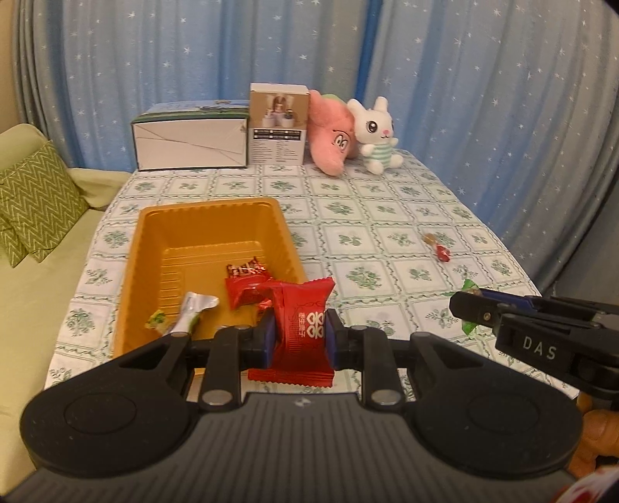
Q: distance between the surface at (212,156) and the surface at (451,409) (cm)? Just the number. 66.6
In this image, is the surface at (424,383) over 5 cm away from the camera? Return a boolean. true
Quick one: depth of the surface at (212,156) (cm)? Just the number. 62.3
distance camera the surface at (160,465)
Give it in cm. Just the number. 3.7
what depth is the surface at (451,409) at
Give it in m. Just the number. 0.051
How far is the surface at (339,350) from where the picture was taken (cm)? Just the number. 9.7
